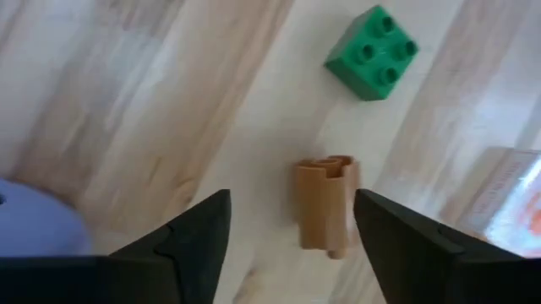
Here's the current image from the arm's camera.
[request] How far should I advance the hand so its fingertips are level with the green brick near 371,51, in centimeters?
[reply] 3.8
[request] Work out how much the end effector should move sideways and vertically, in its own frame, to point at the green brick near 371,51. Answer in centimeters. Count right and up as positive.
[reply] 3.6, 5.7
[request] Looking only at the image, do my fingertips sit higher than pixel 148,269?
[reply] yes
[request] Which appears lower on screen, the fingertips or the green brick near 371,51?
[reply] the fingertips
